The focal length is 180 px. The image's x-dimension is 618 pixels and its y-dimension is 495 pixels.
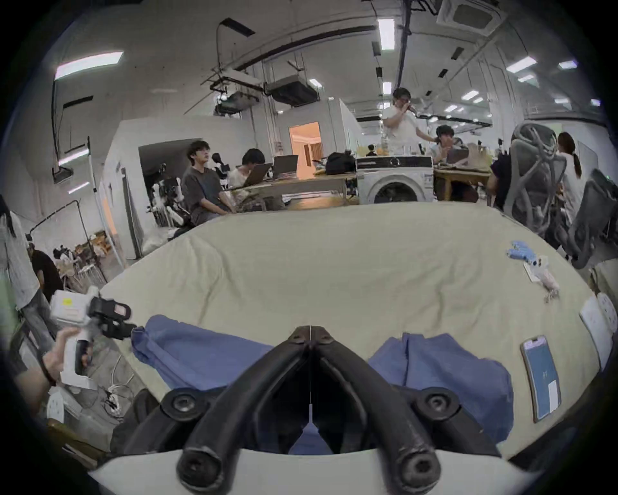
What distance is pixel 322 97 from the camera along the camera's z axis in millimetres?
5445

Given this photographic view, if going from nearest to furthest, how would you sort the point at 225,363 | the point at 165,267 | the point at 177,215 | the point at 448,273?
the point at 225,363 → the point at 448,273 → the point at 165,267 → the point at 177,215

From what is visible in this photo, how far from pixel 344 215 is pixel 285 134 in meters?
6.279

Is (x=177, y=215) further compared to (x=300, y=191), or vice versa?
(x=177, y=215)

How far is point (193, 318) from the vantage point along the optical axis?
0.339m

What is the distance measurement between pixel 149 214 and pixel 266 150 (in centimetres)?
429.6

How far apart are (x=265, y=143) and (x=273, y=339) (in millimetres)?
6625

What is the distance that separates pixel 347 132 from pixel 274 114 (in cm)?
268.0

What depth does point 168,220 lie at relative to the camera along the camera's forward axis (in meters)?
2.839

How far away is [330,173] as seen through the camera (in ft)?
4.249

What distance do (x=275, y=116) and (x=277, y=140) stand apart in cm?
91.6

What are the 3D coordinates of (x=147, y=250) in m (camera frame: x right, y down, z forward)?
(-3.171, 0.058, 2.674)

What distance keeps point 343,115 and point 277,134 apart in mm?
2424

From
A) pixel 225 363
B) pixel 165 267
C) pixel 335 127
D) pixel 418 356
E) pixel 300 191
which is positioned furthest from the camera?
pixel 335 127

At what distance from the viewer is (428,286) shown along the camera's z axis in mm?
325

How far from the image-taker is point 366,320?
28.9 cm

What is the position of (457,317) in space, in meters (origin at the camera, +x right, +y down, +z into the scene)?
(0.258, 0.121, 0.234)

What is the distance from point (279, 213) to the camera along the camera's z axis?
1.166m

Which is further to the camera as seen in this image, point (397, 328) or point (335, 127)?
point (335, 127)

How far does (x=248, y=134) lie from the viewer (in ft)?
17.588

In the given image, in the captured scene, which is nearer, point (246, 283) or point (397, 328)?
point (397, 328)

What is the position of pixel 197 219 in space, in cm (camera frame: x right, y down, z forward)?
(-109.0, -27.6, 156.7)

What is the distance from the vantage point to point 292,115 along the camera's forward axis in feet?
17.448
